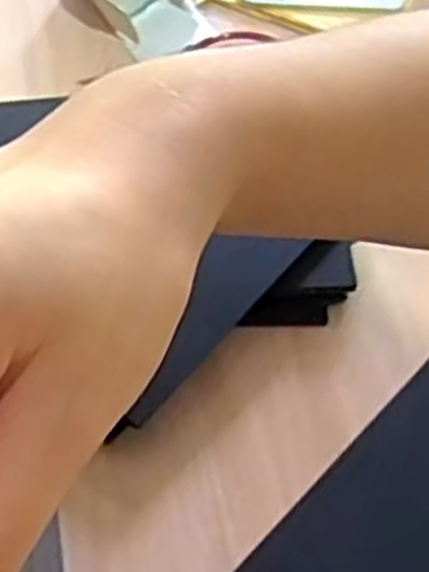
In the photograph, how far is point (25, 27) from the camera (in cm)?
91.0

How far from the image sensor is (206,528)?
2.122ft

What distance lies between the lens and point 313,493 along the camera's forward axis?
2.179 feet

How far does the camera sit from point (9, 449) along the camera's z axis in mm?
162

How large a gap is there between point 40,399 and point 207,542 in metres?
0.50

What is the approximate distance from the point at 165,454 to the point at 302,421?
0.10m

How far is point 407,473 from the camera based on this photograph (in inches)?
26.39

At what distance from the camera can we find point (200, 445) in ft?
2.23

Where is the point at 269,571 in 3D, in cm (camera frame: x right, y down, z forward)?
(3.5, 18.4, 63.3)

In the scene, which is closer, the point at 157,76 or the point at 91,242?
the point at 91,242

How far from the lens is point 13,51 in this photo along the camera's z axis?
895 millimetres

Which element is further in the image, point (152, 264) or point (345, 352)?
point (345, 352)

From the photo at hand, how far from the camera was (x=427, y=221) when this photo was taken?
312 millimetres

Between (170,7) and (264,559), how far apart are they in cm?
51.6

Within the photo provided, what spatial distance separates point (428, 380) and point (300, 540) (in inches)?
5.93

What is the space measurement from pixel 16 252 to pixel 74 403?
0.03m

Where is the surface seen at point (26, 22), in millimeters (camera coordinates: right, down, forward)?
(-188, -263, 914)

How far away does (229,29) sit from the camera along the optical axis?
88.6cm

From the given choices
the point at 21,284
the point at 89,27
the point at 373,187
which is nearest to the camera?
the point at 21,284

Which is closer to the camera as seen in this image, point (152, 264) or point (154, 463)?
point (152, 264)

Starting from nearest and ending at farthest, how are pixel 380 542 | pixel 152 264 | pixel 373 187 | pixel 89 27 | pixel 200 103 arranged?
pixel 152 264, pixel 200 103, pixel 373 187, pixel 380 542, pixel 89 27

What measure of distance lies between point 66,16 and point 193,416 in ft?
1.45

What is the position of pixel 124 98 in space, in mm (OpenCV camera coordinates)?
(-20, -43, 210)
